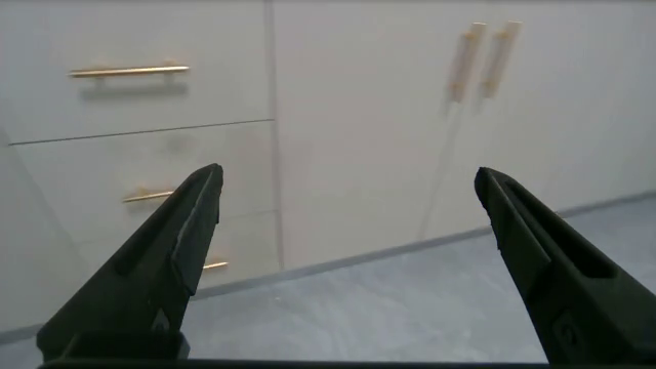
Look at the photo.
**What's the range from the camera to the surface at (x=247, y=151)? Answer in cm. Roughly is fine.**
63 centimeters.

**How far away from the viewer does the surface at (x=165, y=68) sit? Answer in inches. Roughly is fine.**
19 inches.

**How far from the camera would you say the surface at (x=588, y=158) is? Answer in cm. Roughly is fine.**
104 centimeters.

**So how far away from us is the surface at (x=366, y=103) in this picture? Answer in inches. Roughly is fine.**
25 inches.

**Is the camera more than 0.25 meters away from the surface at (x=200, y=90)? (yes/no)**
Yes.

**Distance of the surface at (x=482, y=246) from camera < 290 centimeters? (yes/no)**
Yes.

